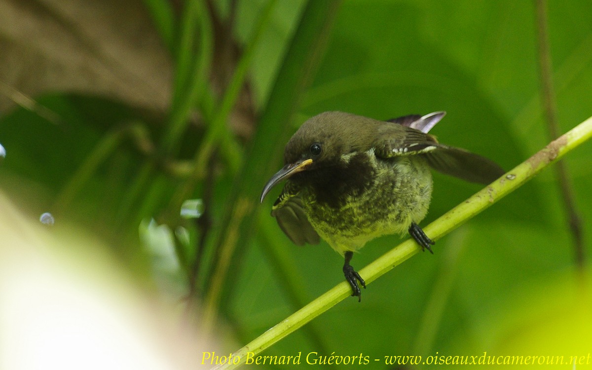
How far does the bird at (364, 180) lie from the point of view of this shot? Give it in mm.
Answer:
281
